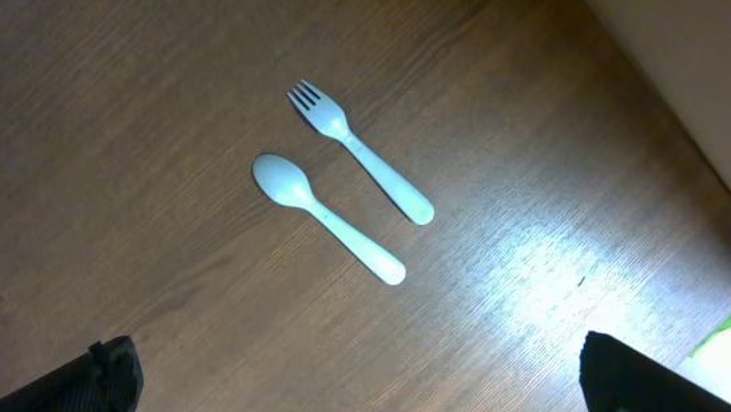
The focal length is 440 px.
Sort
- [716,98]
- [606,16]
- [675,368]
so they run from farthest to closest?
1. [675,368]
2. [606,16]
3. [716,98]

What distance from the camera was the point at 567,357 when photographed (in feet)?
1.37

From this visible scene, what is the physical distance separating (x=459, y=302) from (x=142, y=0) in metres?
0.36

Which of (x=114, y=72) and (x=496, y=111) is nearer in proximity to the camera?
(x=114, y=72)

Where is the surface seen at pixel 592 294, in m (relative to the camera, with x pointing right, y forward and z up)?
(0.214, 0.416, -0.084)

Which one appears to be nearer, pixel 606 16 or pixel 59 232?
pixel 59 232

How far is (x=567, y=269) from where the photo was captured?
40.9 cm

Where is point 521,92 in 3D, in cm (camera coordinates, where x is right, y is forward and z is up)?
(13.7, 38.3, 9.9)

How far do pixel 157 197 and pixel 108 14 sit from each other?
146 millimetres

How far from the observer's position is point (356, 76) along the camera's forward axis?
0.36 m

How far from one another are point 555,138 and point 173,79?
330mm

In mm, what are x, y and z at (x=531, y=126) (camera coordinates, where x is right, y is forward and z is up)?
(146, 388, 71)

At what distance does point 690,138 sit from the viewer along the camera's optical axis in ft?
1.36

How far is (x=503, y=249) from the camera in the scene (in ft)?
1.30

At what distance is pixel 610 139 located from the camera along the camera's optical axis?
0.40m

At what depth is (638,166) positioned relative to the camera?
1.342 feet

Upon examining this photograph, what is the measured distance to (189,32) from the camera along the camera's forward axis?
33.5 cm

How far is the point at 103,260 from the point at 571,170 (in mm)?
410

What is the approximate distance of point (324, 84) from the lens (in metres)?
0.36

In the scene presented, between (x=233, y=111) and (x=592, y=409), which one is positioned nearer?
(x=592, y=409)

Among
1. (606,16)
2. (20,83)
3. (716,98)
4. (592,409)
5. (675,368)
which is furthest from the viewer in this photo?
(675,368)

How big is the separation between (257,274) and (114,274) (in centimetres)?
11.5

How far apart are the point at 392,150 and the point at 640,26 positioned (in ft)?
0.75
